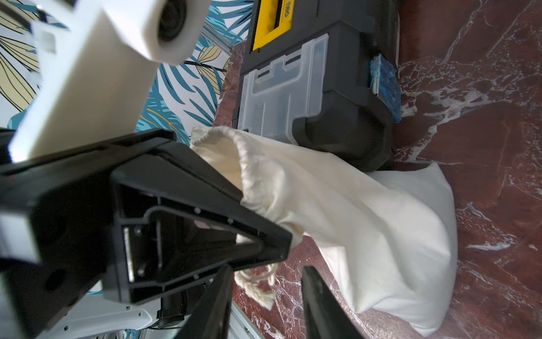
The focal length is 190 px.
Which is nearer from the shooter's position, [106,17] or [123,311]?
[106,17]

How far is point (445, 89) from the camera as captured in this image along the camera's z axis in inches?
10.41

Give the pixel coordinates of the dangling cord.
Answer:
[259,295]

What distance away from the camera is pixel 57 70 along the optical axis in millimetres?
63

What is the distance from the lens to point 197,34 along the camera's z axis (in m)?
0.09

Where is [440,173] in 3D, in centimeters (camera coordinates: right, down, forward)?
(21.4, 0.7, 23.4)

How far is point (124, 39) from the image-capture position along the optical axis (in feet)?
0.22

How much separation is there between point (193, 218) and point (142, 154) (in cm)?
3.6

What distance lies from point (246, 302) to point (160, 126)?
583mm

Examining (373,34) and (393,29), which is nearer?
(373,34)

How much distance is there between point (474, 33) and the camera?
0.26 metres

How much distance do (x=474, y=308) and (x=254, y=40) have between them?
422mm

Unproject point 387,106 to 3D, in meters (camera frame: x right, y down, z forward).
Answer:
(0.129, -0.059, 0.202)

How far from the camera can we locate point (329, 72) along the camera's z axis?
184 mm

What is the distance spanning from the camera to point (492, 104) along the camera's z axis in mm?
231

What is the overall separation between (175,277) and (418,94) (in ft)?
1.21

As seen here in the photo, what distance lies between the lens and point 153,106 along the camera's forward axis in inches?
25.43

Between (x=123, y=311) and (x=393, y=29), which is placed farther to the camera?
(x=123, y=311)
